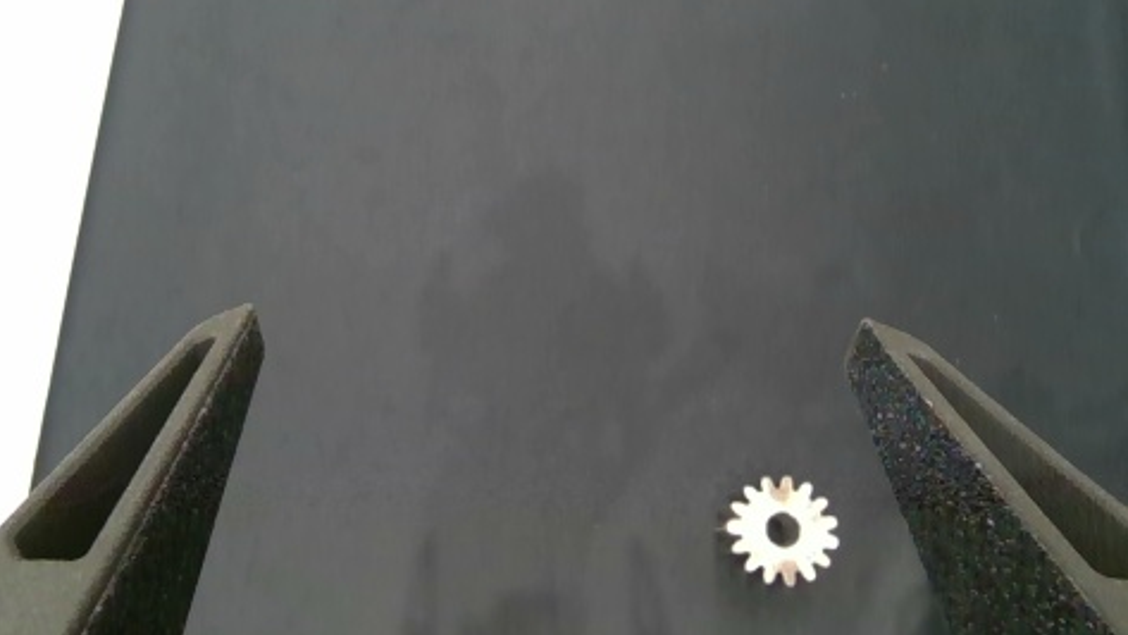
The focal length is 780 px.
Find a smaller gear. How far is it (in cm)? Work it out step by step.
Position in the image: (781, 526)
Edge pixels: (745, 494), (818, 567)
Size in the image = sqrt((818 - 745)^2 + (567 - 494)^2) = 103 px
True size ≈ 4.9 cm
Depth = focal length * true size / size in the image = 780 * 4.9 / 103 = 37.1 cm
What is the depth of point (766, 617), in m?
0.381
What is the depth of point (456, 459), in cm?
41.2
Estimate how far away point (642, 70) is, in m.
0.469
